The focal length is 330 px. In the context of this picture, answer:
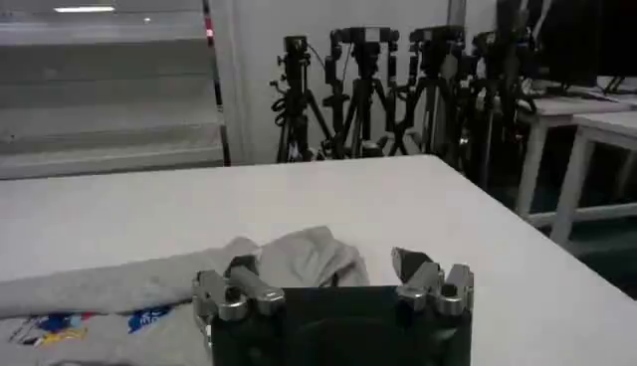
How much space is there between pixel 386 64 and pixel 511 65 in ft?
1.591

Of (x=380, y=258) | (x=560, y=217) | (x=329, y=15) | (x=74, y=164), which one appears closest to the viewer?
(x=380, y=258)

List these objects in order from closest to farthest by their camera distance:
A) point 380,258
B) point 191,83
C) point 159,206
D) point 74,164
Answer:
point 380,258
point 159,206
point 74,164
point 191,83

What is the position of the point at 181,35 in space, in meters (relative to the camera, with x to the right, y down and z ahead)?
(-0.415, -0.454, 0.964)

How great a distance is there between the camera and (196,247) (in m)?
0.415

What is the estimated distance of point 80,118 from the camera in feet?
4.275

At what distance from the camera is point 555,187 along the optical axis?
1.520m

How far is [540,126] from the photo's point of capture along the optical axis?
1.256 meters

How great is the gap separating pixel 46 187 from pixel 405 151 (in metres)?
1.166

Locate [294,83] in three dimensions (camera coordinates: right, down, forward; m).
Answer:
(-0.099, -0.373, 1.157)

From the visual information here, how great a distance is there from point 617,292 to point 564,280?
41 mm

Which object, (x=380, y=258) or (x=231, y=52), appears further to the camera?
(x=231, y=52)

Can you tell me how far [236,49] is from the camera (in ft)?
4.786

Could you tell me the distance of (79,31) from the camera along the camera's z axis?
3.013ft

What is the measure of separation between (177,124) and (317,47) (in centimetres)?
72.6

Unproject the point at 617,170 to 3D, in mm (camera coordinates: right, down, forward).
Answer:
(1626, -104, 1797)

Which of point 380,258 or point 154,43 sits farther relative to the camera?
point 154,43

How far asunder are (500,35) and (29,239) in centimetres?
149.2

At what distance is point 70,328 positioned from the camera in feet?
0.965

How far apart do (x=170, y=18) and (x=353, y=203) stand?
1.187 meters

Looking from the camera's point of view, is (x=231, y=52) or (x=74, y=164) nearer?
(x=74, y=164)

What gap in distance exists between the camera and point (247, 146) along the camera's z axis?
1596 millimetres

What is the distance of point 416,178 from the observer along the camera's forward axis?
599mm
